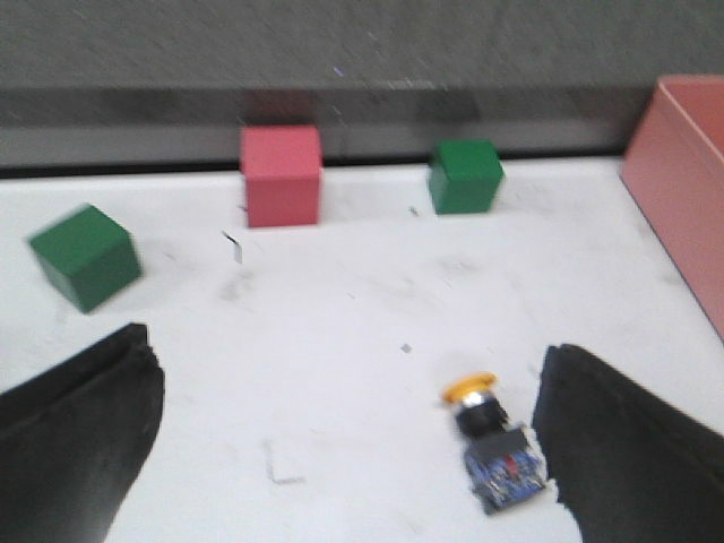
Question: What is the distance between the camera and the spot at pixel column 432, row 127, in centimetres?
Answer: 48 centimetres

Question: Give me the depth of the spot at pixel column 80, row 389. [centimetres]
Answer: 8 centimetres

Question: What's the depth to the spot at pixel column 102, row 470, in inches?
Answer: 3 inches

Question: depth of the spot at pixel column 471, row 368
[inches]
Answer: 15 inches

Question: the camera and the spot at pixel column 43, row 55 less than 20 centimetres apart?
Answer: no

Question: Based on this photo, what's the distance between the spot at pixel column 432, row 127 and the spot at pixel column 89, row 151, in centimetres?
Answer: 29 centimetres

